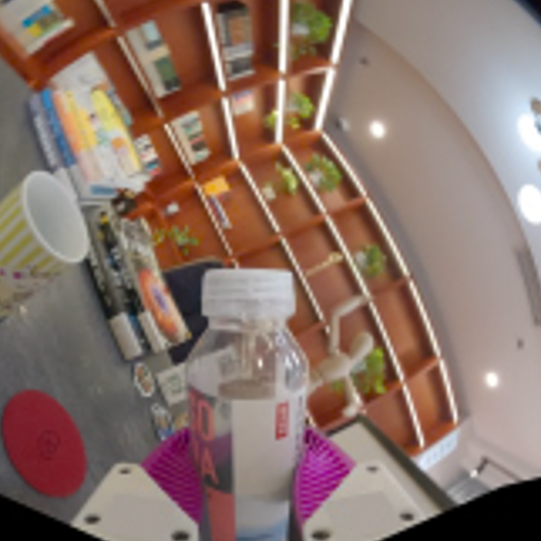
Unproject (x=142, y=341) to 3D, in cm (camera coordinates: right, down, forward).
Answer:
(-17.1, 9.2, 35.9)

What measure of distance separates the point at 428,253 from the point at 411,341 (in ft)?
2.732

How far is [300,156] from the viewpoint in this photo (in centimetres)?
270.8

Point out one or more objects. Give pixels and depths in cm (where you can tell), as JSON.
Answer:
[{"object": "white ceiling", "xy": [505, 233]}, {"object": "round red coaster", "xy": [38, 438], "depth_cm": 13.2}, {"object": "clear plastic water bottle", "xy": [246, 401]}, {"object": "yellow ribbed cup", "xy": [18, 246], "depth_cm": 12.4}]

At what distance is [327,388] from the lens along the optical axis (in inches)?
94.06

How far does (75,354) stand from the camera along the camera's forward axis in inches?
9.35

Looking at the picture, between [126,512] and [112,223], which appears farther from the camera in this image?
[112,223]

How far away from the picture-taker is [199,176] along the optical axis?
2.484 m

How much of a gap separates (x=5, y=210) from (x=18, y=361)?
120mm

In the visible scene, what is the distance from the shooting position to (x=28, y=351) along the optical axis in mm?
172

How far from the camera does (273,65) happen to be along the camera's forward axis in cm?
170.6

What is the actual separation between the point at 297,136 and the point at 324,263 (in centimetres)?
123.4

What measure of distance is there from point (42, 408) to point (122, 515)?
0.171 meters

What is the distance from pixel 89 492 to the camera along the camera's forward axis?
14.6cm

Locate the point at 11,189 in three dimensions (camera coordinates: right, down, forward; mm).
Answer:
(-279, -102, 217)

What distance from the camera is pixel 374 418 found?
2.348 metres

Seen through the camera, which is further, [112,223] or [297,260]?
[297,260]
